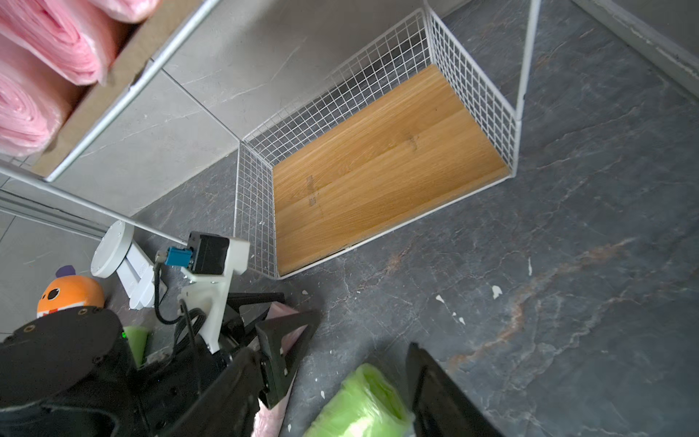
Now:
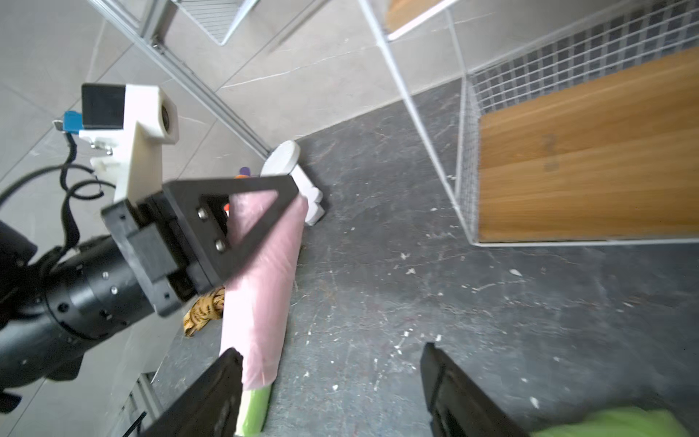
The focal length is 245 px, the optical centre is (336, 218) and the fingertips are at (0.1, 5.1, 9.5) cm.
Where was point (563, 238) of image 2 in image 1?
[325, 255]
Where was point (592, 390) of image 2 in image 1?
[348, 365]
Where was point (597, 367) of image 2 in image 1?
[349, 346]
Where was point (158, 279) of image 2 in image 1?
out of view
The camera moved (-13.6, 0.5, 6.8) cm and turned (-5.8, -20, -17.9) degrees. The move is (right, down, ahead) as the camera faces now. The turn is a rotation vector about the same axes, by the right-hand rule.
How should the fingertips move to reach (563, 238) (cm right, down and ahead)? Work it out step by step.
Same point in image 1: (325, 255)
Lens distortion: small
Corrected for the turn = (325, 255) rotated by (5.8, 20, 17.9) degrees = (404, 239)
Shift in x = 404 - 563 = -159 px
Pixels from centre = 404 - 336 = 68 px
Depth = (focal length * move right - pixels from centre * move ahead) / shift = (245 * (-13.6) - 68 * 6.8) / (-159) = (-3332 - 462.4) / (-159) = -3794.4 / (-159) = 23.9 cm
Right of the camera ≈ 22.3 cm
Down from the camera ≈ 1.8 cm
From the fingertips = (right, down, depth) - fingertips = (22.3, 1.8, 23.9) - (0.1, 5.1, 9.5) = (22.2, -3.3, 14.4) cm
Would the fingertips close on that exact spot? no
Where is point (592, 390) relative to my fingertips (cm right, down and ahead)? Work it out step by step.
Same point in image 1: (348, 365)
Lens distortion: small
Corrected for the turn = (348, 365) rotated by (5.8, 20, 17.9) degrees = (391, 349)
Shift in x = 391 - 592 = -201 px
Pixels from centre = 391 - 336 = 55 px
Depth = (focal length * move right - pixels from centre * move ahead) / shift = (245 * (-13.6) - 55 * 6.8) / (-201) = (-3332 - 374) / (-201) = -3706 / (-201) = 18.4 cm
Right of the camera ≈ 19.3 cm
Down from the camera ≈ 12.0 cm
From the fingertips = (right, down, depth) - fingertips = (19.3, 12.0, 18.4) - (0.1, 5.1, 9.5) = (19.2, 6.9, 8.9) cm
Would the fingertips close on that exact spot? no
